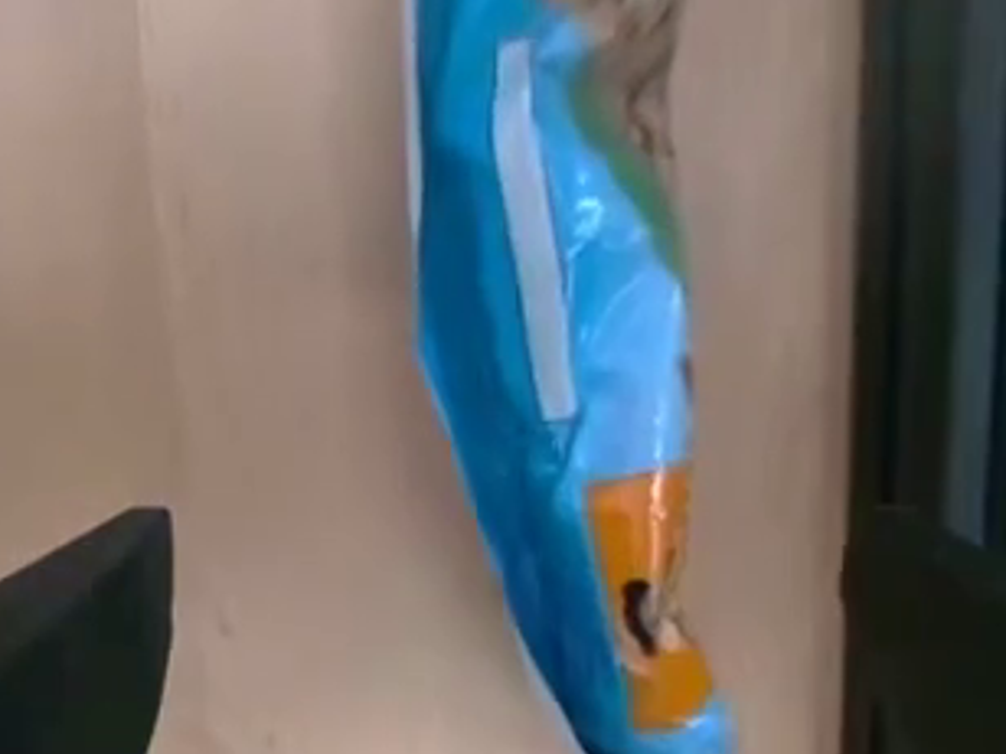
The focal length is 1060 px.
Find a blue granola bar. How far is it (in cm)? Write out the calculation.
Pixel: (579, 305)
Edge pixels: (416, 333), (687, 323)
Span in pixels = √((687 - 416)² + (333 - 323)²) = 271 px
Physical span ≈ 3.3 cm
Depth = focal length · physical span / span in pixels = 1060 · 3.3 / 271 = 12.9 cm
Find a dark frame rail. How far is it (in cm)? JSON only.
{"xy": [935, 174], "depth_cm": 14.3}
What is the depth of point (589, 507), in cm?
12.0
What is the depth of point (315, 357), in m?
0.14
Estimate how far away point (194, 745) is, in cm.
14.4
